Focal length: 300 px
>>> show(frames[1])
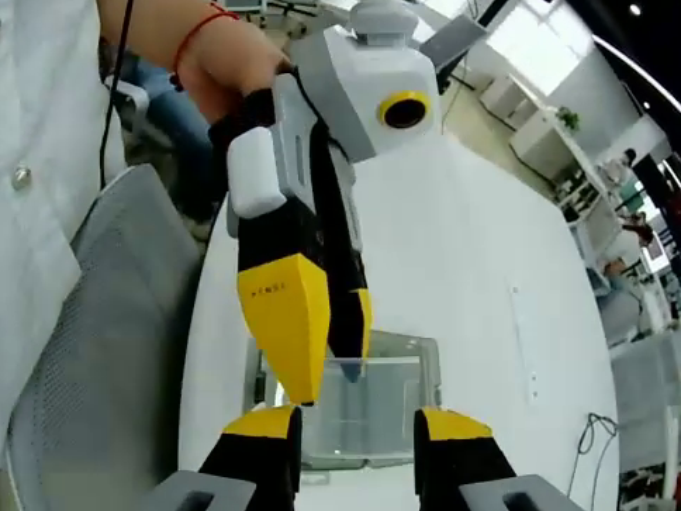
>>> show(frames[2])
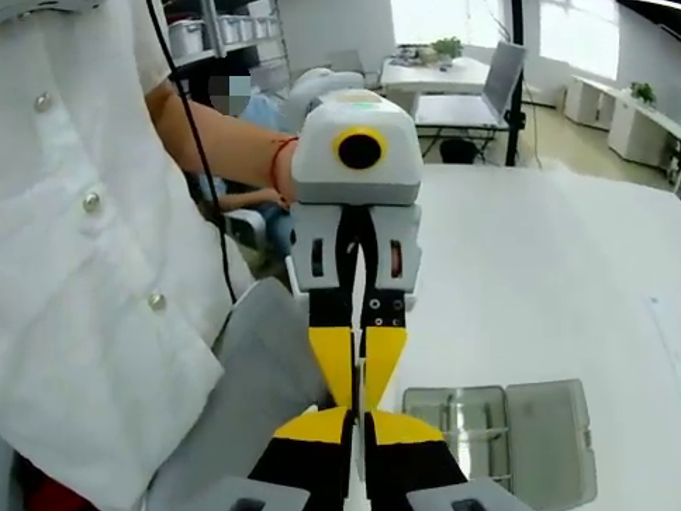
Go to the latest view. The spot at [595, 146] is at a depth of 242cm.
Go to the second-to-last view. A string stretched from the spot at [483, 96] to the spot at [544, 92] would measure 135cm.
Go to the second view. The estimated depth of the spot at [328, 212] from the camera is 18cm.
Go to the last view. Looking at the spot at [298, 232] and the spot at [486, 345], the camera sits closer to the spot at [298, 232].
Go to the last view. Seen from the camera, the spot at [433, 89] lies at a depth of 179cm.
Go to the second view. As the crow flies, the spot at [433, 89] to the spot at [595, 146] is 248cm.
